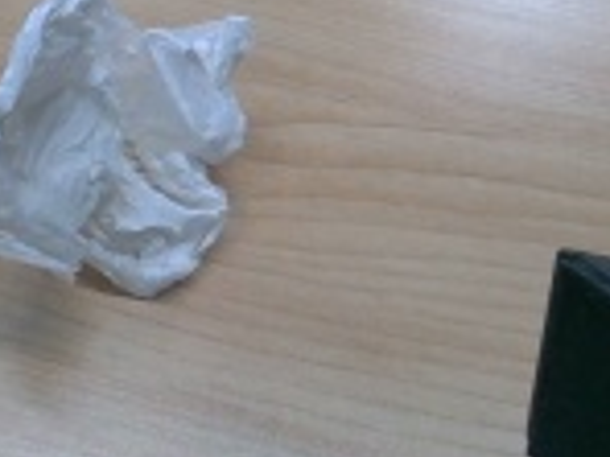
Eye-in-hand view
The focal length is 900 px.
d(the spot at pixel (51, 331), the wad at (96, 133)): 4 centimetres.
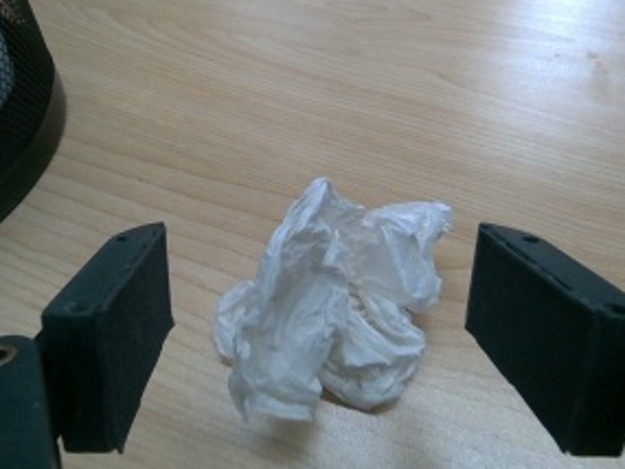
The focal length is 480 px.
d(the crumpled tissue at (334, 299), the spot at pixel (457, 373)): 5 centimetres.
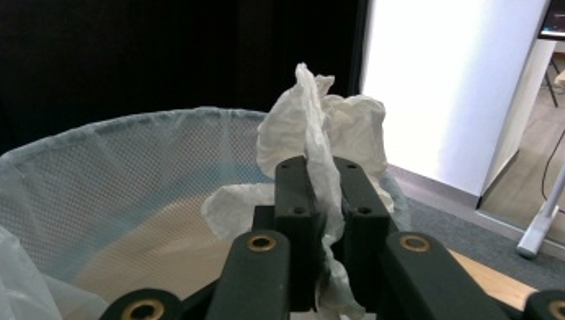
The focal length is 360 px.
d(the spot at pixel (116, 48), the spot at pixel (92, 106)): 22 centimetres.
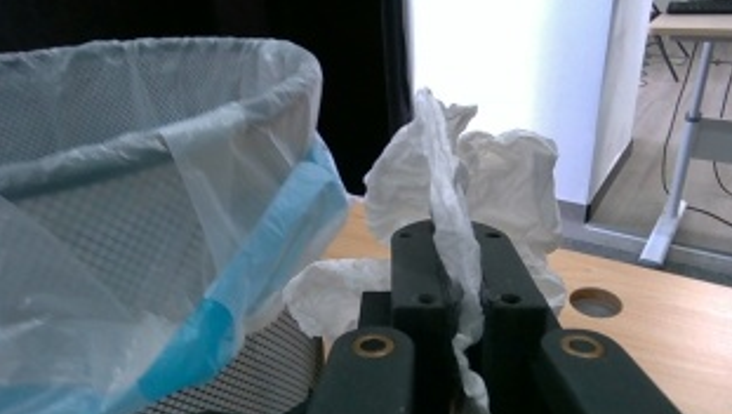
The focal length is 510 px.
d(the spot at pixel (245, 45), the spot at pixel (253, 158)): 16 centimetres.
